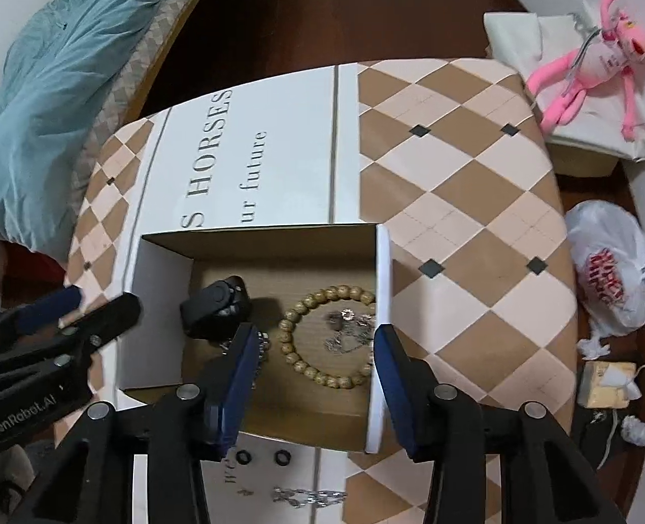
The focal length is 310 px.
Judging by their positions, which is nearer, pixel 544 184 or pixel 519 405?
pixel 519 405

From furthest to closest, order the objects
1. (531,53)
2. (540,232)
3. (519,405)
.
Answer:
(531,53), (540,232), (519,405)

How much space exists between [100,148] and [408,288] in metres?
0.558

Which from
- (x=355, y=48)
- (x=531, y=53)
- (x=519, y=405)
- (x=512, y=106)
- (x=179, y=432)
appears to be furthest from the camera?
(x=355, y=48)

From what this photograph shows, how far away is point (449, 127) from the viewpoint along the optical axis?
0.774ft

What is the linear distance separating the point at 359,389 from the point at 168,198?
26.3 centimetres

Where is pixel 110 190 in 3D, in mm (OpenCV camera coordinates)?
(-281, -93, 339)

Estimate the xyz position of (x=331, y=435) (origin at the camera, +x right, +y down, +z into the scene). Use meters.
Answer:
(0.006, 0.097, 0.156)

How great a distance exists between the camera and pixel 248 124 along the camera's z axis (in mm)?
295

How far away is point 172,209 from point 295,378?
20.8 centimetres

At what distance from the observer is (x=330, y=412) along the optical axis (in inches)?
8.12

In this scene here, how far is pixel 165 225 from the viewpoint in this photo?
29.2 cm

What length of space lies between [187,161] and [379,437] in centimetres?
31.3

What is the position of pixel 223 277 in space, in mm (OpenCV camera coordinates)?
(-83, 13, 255)

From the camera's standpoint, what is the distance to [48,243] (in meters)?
0.340

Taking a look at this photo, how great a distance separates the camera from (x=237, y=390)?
8.5cm

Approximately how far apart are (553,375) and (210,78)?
1308mm

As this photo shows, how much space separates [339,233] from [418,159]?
11.3cm

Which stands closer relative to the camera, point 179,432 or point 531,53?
point 179,432

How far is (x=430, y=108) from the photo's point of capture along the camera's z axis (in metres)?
0.246

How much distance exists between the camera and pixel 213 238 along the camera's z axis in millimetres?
202

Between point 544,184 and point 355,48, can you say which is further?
point 355,48

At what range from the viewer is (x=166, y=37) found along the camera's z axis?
540 mm
